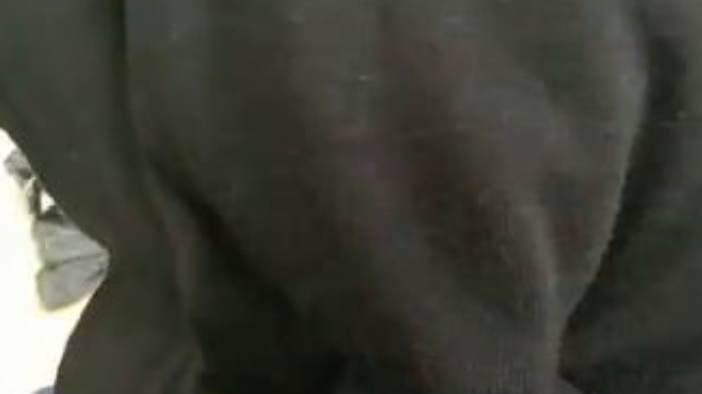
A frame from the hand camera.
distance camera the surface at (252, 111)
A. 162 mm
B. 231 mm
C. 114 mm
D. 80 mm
D
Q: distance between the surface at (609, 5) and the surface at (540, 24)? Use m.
0.008 m
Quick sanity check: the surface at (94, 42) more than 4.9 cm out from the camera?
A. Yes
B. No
A
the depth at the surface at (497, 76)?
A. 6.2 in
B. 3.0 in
B
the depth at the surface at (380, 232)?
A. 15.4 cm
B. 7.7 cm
B
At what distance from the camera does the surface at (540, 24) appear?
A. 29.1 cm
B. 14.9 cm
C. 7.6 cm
C
